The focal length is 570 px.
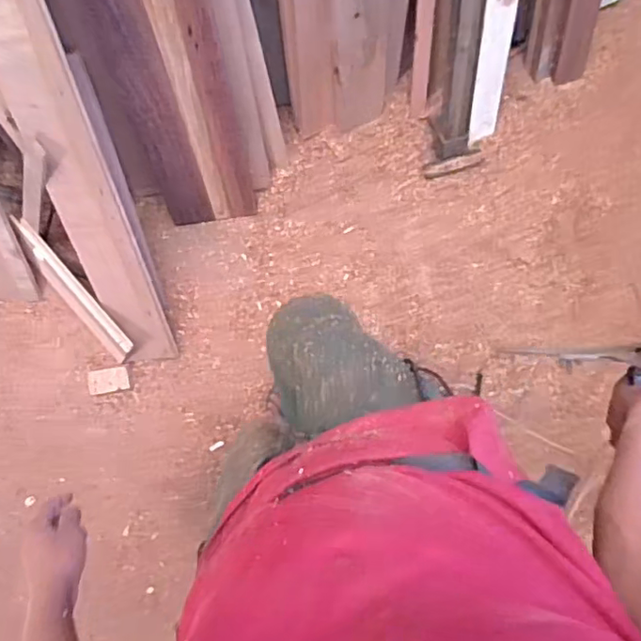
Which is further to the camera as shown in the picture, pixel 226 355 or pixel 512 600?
pixel 226 355

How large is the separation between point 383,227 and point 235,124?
0.481 m

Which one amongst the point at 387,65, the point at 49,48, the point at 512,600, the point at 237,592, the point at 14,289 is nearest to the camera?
the point at 512,600

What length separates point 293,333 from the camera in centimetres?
79.8

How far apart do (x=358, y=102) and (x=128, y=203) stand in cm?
61.4

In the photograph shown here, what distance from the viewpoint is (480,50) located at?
1.328 meters

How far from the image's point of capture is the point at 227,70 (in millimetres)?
1154

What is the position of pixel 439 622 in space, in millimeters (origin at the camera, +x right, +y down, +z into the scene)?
(46, 123, 245)

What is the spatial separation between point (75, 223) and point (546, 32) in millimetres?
1207

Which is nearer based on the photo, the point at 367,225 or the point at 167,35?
the point at 167,35

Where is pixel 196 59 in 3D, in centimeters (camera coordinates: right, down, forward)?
(-25.2, -52.1, 110.3)

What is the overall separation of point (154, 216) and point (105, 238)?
321 millimetres

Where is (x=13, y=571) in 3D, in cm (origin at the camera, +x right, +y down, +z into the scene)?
(-92.0, 74.5, 163.3)

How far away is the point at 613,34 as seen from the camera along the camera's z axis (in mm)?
1566

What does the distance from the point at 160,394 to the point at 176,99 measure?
2.574 feet

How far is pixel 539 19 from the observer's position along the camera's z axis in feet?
4.629

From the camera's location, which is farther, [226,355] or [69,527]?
[226,355]

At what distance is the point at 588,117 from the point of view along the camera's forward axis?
1.575 meters

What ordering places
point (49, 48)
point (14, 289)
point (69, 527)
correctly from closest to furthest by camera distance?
point (69, 527) < point (49, 48) < point (14, 289)

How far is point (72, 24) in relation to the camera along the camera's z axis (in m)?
1.068

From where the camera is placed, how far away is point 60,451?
63.15 inches

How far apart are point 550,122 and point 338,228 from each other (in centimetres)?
61.9

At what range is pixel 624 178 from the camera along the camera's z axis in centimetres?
158.7
